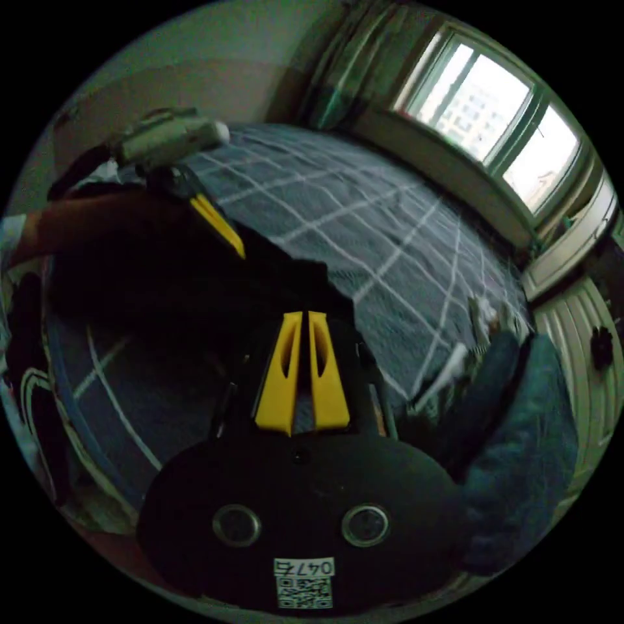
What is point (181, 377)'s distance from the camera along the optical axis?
240mm

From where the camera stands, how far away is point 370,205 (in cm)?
63.6

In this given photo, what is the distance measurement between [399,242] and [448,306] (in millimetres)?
273

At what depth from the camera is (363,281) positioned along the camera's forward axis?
0.428m

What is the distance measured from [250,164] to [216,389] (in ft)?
2.542

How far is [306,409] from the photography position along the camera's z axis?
0.265 meters

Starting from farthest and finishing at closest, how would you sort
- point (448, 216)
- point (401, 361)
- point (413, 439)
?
point (448, 216) > point (401, 361) > point (413, 439)

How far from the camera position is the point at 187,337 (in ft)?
0.872

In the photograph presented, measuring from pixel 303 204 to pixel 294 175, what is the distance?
0.219m

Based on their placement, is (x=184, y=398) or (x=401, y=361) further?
(x=401, y=361)

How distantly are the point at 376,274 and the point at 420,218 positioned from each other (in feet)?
2.003

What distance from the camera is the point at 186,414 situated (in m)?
0.219

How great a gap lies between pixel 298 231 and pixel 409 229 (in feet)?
1.648

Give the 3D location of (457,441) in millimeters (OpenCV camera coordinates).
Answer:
(171, 146, 145)

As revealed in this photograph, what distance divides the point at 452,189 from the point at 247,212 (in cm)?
202.0

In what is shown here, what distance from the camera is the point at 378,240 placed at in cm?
53.0

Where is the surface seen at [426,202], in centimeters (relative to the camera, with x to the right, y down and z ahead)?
(73.0, -74.1, 90.9)

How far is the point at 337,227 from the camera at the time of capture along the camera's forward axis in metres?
0.499

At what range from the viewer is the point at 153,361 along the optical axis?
233 millimetres

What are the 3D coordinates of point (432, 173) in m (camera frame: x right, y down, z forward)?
(1.181, -1.421, 1.231)

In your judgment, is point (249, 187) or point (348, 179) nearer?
point (249, 187)

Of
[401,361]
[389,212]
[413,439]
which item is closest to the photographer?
[413,439]

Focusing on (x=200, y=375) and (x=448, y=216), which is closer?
(x=200, y=375)
